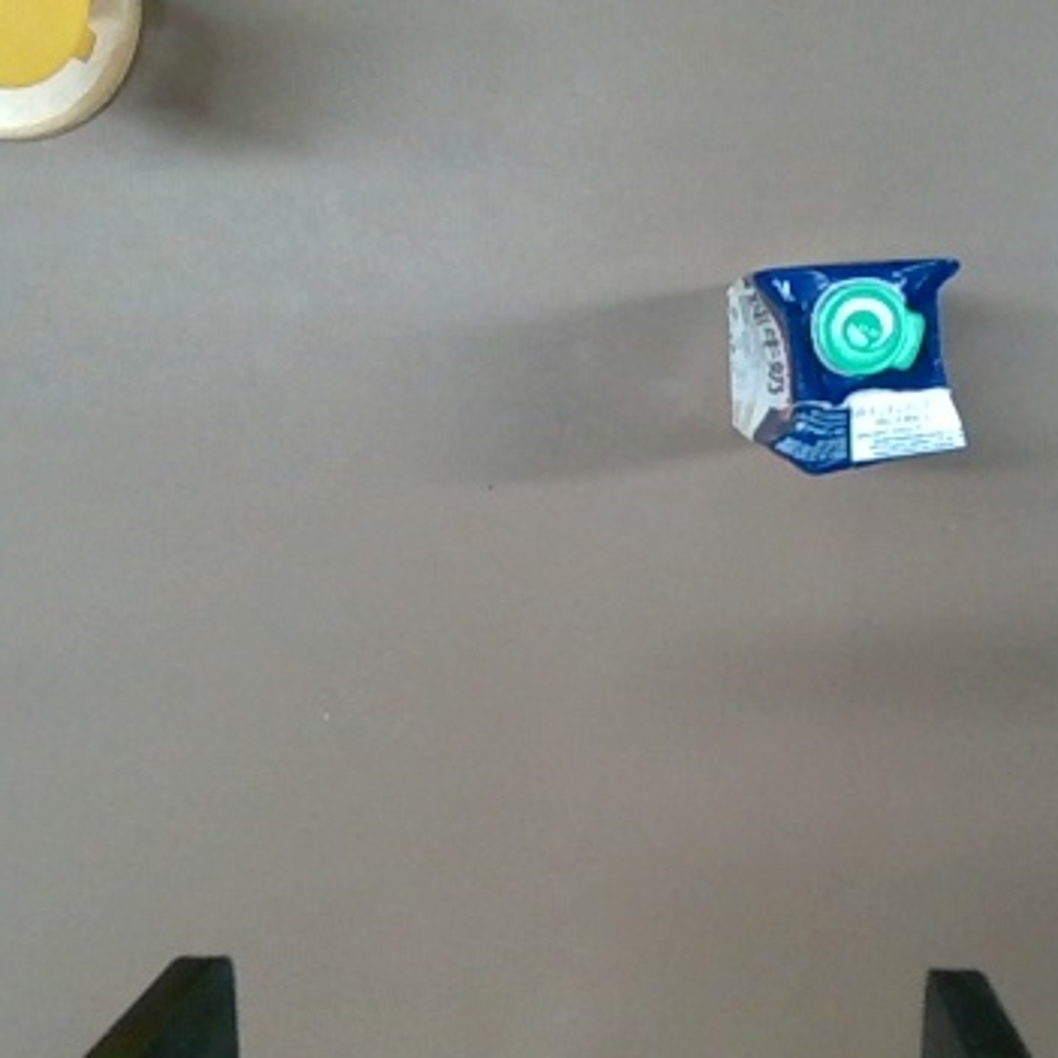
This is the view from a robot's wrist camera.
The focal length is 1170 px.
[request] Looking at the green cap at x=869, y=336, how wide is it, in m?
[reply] 0.037 m
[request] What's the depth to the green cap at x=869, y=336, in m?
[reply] 0.395 m
